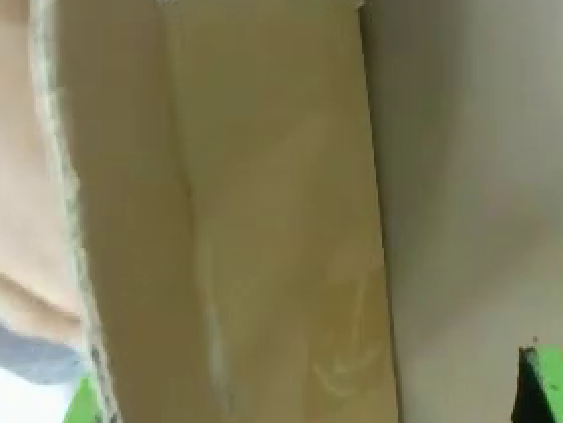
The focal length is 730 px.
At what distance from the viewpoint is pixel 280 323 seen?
0.803 feet

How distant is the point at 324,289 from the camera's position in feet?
0.867

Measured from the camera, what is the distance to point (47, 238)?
9.54 inches

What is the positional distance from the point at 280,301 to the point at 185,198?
56mm

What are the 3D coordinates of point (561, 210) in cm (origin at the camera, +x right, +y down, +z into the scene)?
(10.0, 0.0, 24.6)

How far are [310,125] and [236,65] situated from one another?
0.041 m

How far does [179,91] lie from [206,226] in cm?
4.1

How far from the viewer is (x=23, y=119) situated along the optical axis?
0.741ft

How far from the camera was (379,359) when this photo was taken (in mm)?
294

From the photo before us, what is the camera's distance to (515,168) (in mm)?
255

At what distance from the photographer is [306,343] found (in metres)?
0.256

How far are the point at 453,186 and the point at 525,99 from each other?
0.149ft

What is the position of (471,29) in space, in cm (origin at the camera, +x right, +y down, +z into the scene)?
(7.0, -6.7, 25.6)

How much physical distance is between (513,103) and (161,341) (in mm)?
152

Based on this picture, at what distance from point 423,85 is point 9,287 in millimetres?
175

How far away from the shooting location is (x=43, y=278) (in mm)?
248

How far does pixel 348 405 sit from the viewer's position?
277 millimetres

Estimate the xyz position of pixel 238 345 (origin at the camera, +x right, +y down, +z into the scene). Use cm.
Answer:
(-1.4, 4.3, 22.9)
